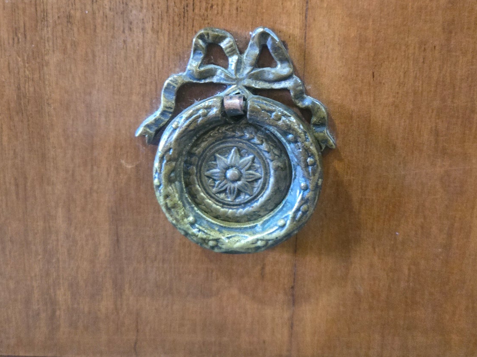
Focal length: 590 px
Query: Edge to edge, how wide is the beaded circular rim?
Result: ~5.2 centimetres.
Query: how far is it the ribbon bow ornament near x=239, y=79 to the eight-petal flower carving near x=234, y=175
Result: ~3.1 centimetres.
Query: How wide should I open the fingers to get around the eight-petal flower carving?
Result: ~1.7 centimetres.
